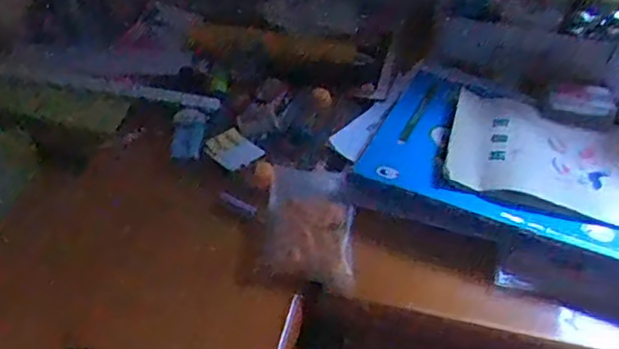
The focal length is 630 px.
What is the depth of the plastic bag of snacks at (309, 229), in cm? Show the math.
Edges: (329, 171), (329, 289)
Actual size ~ 8.9 cm
Apparent size = 289 - 171 = 118 px
Distance = focal length * actual size / apparent size = 630 * 8.9 / 118 = 47.5 cm
